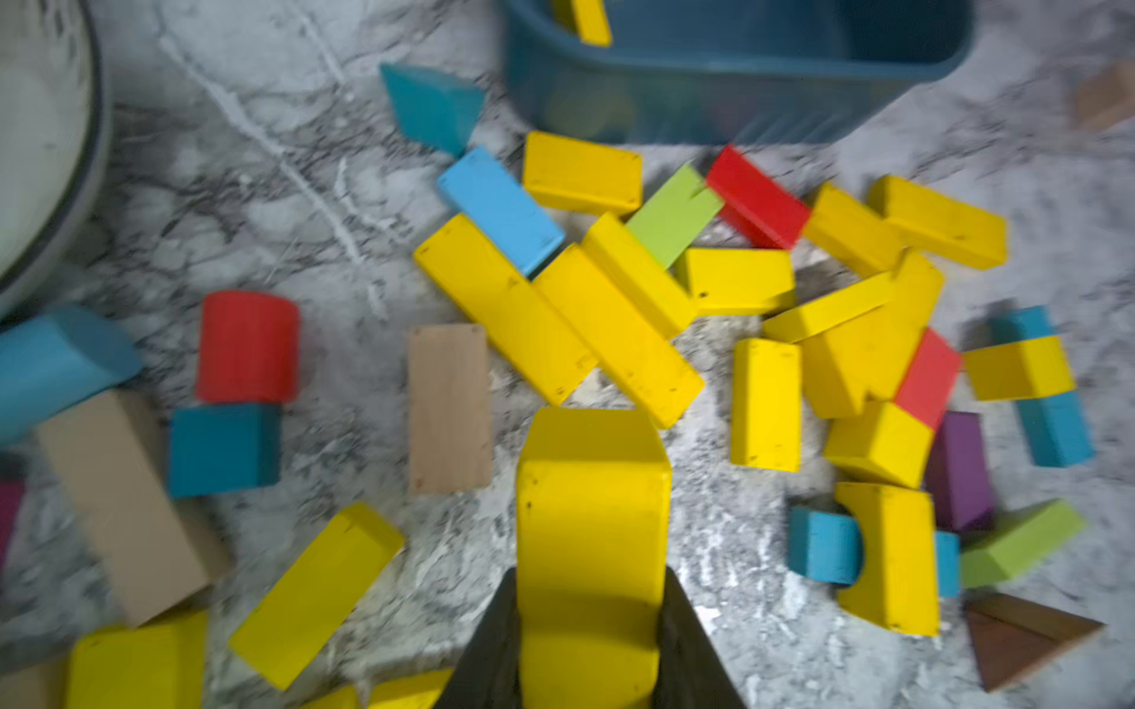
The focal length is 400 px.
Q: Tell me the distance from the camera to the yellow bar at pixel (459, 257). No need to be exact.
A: 172 millimeters
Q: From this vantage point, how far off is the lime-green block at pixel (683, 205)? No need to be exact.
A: 200 millimeters
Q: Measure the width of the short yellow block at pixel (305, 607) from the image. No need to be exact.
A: 25 millimeters
